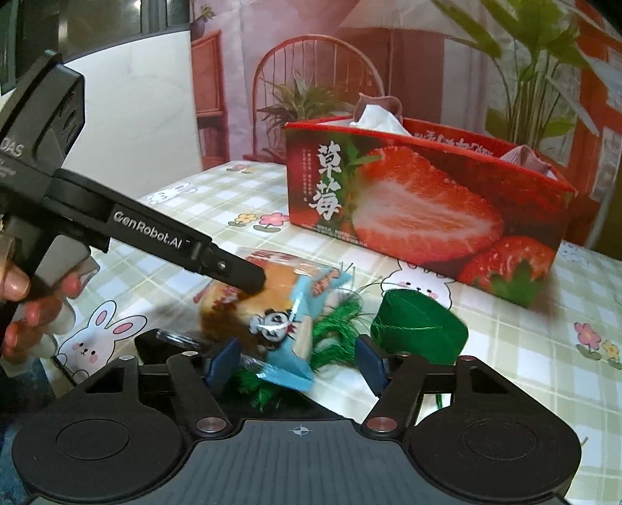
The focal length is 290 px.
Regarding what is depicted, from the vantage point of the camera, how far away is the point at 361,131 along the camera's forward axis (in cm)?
25.4

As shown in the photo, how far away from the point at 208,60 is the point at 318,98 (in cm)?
49.2

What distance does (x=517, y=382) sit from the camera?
162 millimetres

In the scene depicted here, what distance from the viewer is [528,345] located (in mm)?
188

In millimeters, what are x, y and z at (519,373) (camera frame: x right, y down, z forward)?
(176, 82, 168)

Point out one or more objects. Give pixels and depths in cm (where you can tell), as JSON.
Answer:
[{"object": "box", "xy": [427, 202], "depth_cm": 24.9}, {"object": "green tassel", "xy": [334, 333]}]

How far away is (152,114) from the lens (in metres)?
0.939

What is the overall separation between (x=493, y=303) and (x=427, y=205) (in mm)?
118

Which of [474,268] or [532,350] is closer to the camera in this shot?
[532,350]

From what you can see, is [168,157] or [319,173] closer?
[319,173]

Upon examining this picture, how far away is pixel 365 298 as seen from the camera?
25.5 cm

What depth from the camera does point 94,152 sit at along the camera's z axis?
0.870 metres

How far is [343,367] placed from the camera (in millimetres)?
195

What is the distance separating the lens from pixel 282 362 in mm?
157

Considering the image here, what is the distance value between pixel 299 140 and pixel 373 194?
0.338ft

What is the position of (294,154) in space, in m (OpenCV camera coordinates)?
(-0.003, -0.134, 0.316)

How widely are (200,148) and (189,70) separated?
0.367 metres

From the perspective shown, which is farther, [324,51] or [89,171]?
[89,171]
